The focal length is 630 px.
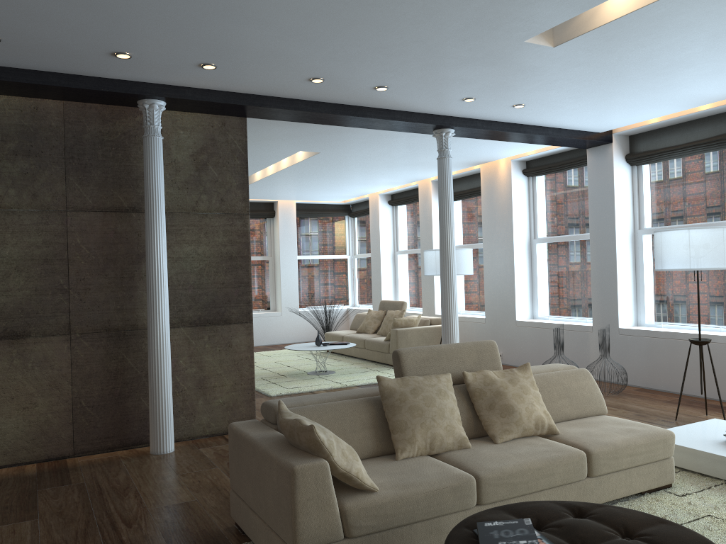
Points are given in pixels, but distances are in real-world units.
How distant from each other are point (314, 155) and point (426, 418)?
17.6 ft

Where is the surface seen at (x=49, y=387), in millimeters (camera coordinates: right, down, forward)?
(-2502, 927, 5027)

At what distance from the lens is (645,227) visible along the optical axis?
7.58m

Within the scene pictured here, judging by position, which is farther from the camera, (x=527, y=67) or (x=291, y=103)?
(x=291, y=103)

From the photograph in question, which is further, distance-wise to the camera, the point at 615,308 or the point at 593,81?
the point at 615,308

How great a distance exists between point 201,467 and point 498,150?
221 inches

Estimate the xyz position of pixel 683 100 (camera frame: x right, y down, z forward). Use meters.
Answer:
(3.10, -1.66, 6.07)

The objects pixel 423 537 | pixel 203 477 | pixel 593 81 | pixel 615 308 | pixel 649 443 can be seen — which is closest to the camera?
pixel 423 537

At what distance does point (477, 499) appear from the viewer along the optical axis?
3.21 m

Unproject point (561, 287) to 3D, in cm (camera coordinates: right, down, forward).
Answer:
(277, 22, 874)

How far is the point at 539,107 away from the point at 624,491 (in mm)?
3816

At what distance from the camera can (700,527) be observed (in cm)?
332

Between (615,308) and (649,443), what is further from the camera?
(615,308)

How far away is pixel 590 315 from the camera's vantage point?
8.30 m

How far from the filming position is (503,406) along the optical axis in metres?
3.81

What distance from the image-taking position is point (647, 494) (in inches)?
150

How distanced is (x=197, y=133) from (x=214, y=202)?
632 mm

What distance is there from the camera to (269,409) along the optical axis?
3.56 metres

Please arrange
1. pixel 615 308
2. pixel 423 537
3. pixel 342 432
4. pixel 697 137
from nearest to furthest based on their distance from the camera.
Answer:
pixel 423 537
pixel 342 432
pixel 697 137
pixel 615 308

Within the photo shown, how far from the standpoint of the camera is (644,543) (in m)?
2.40

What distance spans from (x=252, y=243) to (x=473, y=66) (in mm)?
9031

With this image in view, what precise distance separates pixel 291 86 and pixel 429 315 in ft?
21.3

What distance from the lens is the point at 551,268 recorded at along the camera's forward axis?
890cm
